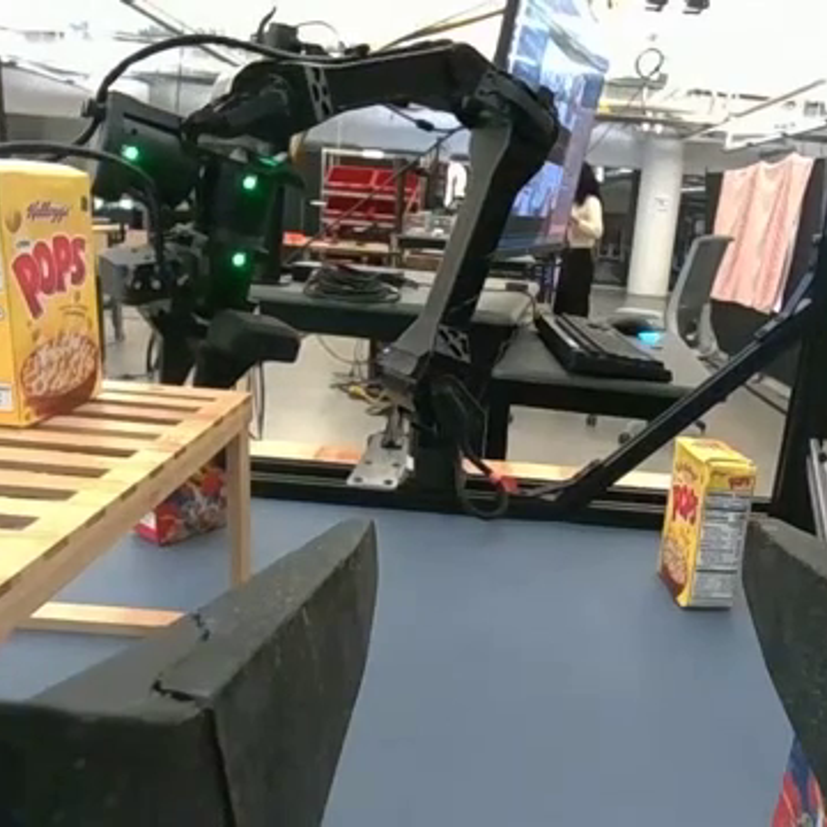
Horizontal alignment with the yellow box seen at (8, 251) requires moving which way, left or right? Left.
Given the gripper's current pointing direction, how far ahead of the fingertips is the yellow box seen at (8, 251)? 9.6 inches.
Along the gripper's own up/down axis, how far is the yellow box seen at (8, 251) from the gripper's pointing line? Up 0.5 inches.
